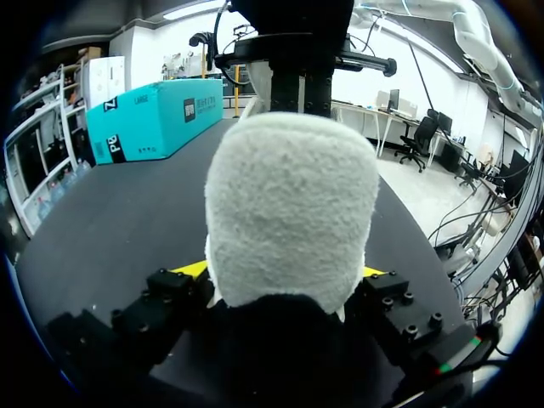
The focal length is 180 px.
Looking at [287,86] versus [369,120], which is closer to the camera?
[287,86]

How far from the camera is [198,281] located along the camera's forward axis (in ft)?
0.250

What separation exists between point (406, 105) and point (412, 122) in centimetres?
55.0

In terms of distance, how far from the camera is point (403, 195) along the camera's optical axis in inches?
65.15

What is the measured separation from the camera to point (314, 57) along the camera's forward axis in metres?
0.094

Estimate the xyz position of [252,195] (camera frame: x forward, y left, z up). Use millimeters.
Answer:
(49, 7, 1)

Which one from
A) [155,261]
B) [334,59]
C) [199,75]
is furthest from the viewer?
[199,75]

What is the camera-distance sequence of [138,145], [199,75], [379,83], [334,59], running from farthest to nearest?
1. [379,83]
2. [199,75]
3. [138,145]
4. [334,59]

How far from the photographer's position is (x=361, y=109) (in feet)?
7.206

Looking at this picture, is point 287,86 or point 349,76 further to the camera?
point 349,76

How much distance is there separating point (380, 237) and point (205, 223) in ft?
0.606

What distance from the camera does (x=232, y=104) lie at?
104.37 inches

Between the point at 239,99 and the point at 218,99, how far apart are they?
2388 mm

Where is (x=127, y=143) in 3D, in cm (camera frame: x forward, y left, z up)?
(27.3, 31.9, 12.2)

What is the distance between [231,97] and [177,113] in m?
2.441

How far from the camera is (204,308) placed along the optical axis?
0.247ft

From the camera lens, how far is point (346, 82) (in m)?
2.412

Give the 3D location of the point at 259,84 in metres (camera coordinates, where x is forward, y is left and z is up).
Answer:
(0.127, 0.014, 0.096)

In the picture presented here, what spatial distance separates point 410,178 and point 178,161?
276.4cm

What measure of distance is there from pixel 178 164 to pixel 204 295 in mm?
270

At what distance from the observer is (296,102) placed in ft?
0.390

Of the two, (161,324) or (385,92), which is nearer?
(161,324)

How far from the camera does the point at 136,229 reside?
15.4cm
